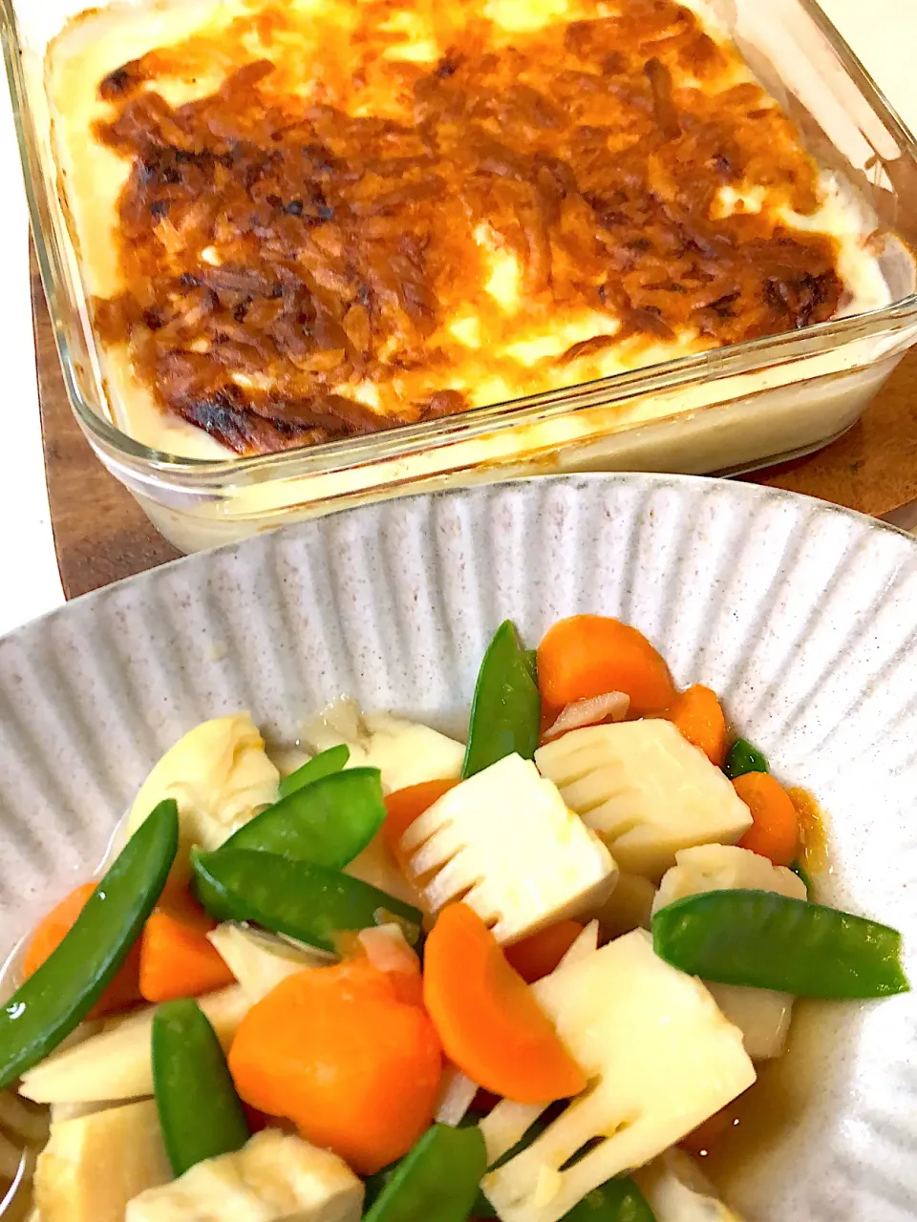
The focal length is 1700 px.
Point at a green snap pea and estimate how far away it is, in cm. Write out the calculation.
Position in the image: (780, 945)
Edge pixels: (653, 925), (900, 964)
Span in the image = sqrt((900 - 653)^2 + (964 - 925)^2) = 250 px
Physical span: about 4.7 cm
Distance = focal length * physical span / span in the image = 1700 * 4.7 / 250 = 32.0 cm
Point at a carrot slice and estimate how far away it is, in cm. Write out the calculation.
Position in the image: (341, 1062)
Edge pixels: (253, 1006), (429, 1123)
Span in the image = sqrt((429 - 253)^2 + (1123 - 1006)^2) = 211 px
Physical span: about 3.7 cm
Distance = focal length * physical span / span in the image = 1700 * 3.7 / 211 = 29.8 cm
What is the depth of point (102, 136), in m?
0.454
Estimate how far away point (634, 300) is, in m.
0.413
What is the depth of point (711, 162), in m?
0.444
